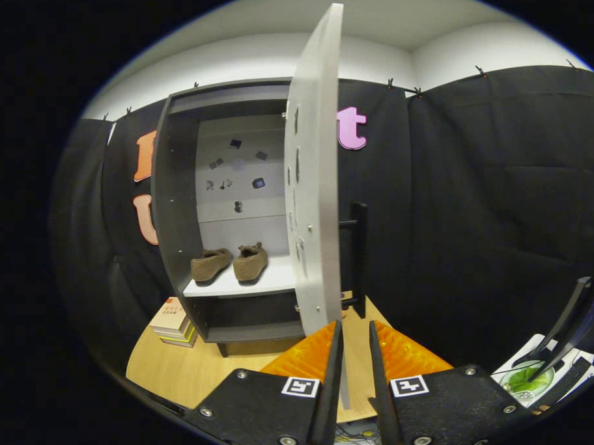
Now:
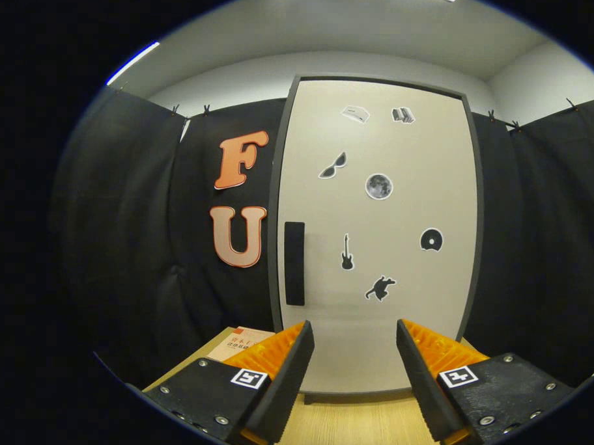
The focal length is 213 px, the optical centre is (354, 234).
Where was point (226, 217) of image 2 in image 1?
[145, 204]
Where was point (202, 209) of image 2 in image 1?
[128, 200]
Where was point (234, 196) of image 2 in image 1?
[148, 184]
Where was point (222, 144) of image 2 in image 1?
[138, 141]
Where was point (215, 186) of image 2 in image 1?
[135, 179]
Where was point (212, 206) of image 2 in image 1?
[134, 196]
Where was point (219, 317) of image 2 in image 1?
[158, 295]
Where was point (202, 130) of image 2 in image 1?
[124, 130]
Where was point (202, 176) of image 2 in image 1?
[125, 172]
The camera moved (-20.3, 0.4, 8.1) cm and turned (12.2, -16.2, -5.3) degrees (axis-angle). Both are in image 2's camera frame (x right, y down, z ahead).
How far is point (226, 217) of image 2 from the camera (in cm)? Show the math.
Same point in image 1: (145, 204)
Lens distortion: too large to triangulate
Depth by eye: about 81.9 cm
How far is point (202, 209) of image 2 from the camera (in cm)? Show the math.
Same point in image 1: (128, 200)
Lens distortion: too large to triangulate
Depth by eye: about 81.5 cm
